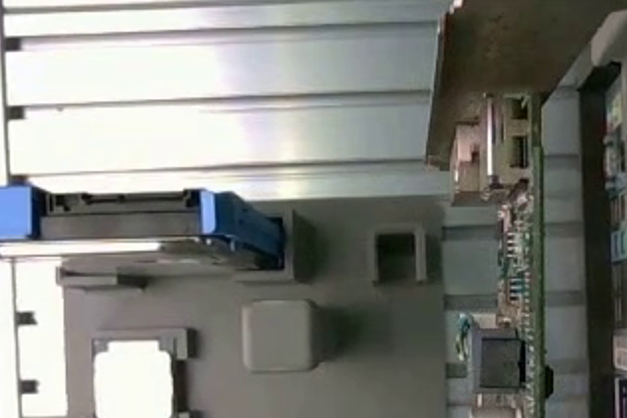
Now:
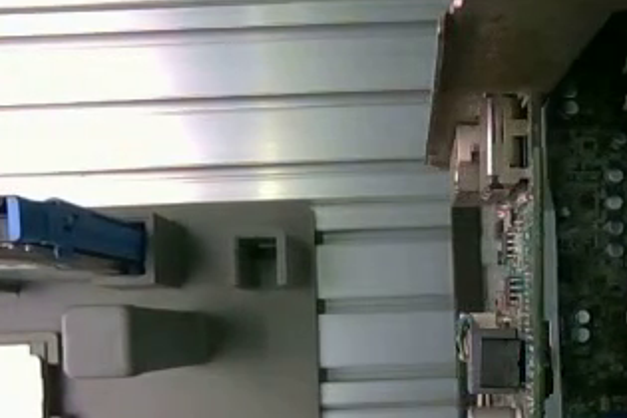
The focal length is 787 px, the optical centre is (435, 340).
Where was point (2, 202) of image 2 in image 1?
[192, 195]
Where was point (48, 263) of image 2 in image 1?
[213, 257]
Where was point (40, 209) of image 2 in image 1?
[228, 203]
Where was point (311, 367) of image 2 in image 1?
[438, 362]
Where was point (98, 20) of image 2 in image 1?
[223, 16]
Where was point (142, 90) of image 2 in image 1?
[267, 85]
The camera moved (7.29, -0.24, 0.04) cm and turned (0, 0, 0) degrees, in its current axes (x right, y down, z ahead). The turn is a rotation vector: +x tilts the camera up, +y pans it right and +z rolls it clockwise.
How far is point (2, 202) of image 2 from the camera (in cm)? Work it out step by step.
Same point in image 1: (192, 195)
Lens distortion: small
Without the rotation = (192, 195) rotated by (0, 0, 0) degrees = (192, 195)
Disparity in x = 192 - 2 = 190 px
Pixels from centre = 192 - 435 = -243 px
Depth = (focal length · move right - pixels from centre · move ahead) / disparity = (787 · 7.29 - (-243) · 0.04) / 190 = (5737.23 - (-9.72)) / 190 = 5746.95 / 190 = 30.2 cm
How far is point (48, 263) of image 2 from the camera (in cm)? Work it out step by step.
Same point in image 1: (213, 257)
Lens distortion: small
Without the rotation = (213, 257) rotated by (0, 0, 0) degrees = (213, 257)
Disparity in x = 213 - 48 = 165 px
Pixels from centre = 213 - 435 = -222 px
Depth = (focal length · move right - pixels from centre · move ahead) / disparity = (787 · 7.29 - (-222) · 0.04) / 165 = (5737.23 - (-8.88)) / 165 = 5746.11 / 165 = 34.8 cm
